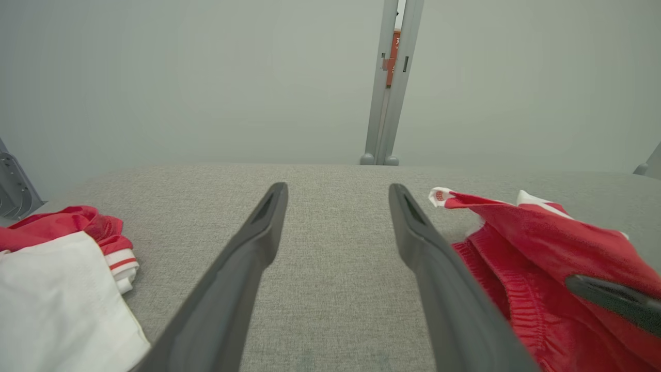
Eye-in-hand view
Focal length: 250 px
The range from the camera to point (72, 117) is 609 mm.
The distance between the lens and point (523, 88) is 629 mm.
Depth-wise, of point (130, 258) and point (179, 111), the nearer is point (130, 258).
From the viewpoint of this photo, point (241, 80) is 597 mm away.
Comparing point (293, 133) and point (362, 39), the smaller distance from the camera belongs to point (362, 39).
